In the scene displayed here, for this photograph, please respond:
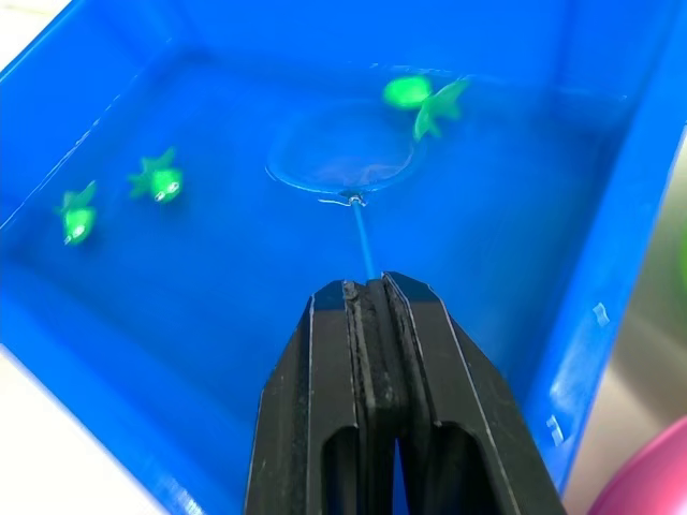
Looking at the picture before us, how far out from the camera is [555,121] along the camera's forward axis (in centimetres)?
16.8

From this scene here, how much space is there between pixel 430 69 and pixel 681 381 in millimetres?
152

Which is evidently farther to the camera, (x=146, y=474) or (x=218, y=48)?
(x=218, y=48)

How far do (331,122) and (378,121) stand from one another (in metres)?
0.024

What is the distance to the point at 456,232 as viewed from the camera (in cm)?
16.0

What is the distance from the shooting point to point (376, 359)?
0.216 feet

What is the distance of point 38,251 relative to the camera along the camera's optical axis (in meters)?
0.223

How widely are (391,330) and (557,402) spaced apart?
1.40 inches

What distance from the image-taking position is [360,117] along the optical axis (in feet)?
0.647

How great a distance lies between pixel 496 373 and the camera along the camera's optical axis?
62 millimetres

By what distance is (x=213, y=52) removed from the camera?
0.263 meters

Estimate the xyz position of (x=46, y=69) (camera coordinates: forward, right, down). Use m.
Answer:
(0.228, -0.162, -0.101)

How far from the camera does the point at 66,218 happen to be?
22.4cm

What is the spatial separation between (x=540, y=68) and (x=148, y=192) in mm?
193

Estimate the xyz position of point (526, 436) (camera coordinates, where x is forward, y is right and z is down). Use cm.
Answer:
(5.6, 2.5, 2.4)

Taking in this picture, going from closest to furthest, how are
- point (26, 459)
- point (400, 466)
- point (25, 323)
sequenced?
point (400, 466)
point (25, 323)
point (26, 459)

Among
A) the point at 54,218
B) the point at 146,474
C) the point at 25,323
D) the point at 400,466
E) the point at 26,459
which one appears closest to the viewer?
the point at 400,466

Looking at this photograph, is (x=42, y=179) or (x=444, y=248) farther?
(x=42, y=179)

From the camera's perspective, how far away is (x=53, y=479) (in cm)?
16.4

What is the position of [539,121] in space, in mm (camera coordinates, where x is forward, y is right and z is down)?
(171, 81, -54)

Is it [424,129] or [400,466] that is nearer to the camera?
[400,466]

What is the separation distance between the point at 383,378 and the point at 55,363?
9.9cm
